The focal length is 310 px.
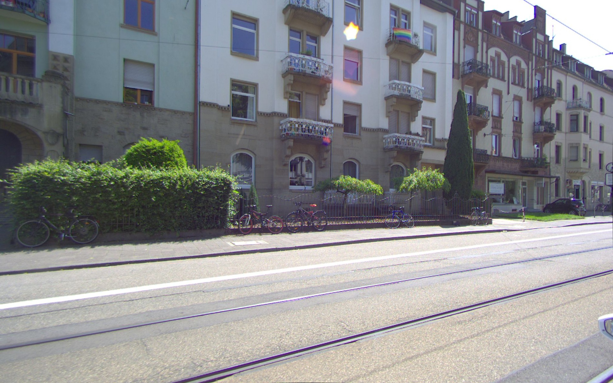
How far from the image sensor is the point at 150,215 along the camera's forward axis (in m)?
9.62

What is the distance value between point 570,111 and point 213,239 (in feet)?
140

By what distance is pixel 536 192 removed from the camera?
109 ft

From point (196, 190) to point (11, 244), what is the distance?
4643 mm

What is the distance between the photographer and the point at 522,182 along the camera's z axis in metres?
32.5

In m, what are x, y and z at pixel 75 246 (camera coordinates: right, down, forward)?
(-5.72, 1.24, 7.71)

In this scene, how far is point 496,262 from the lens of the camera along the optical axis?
22.9 ft

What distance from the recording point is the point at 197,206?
10.4 metres

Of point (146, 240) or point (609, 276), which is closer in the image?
point (609, 276)

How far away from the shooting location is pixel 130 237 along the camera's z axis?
9012 mm

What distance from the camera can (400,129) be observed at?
74.8 feet

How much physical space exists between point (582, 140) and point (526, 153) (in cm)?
1016

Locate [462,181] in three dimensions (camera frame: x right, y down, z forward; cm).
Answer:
(870, -66, 1780)

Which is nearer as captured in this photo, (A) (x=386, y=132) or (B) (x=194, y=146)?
(B) (x=194, y=146)

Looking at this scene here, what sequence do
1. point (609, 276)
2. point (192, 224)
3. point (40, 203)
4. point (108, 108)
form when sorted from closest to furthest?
point (609, 276) → point (40, 203) → point (192, 224) → point (108, 108)

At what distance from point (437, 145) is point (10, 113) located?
80.8 ft

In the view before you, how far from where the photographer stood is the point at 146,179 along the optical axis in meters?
9.48

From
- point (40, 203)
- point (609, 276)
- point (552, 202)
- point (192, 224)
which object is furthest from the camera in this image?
point (552, 202)

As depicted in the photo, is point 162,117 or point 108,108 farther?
point 162,117

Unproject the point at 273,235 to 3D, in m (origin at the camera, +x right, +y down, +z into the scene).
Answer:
(-1.18, 1.31, 10.37)

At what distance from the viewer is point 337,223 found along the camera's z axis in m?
12.9

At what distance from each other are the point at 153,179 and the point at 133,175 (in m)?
0.55

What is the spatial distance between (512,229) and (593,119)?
125ft
